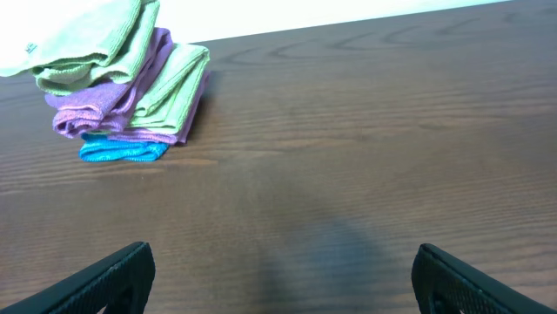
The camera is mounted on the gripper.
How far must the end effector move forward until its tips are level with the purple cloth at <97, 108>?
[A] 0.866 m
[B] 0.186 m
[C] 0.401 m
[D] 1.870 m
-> B
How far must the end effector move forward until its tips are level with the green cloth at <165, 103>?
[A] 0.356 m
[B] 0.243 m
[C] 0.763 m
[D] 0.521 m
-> B
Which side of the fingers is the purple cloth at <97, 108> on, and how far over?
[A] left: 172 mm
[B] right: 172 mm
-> A
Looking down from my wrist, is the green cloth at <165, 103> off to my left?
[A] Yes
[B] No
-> A
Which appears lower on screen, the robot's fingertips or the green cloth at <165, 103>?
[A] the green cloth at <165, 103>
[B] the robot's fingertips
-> B
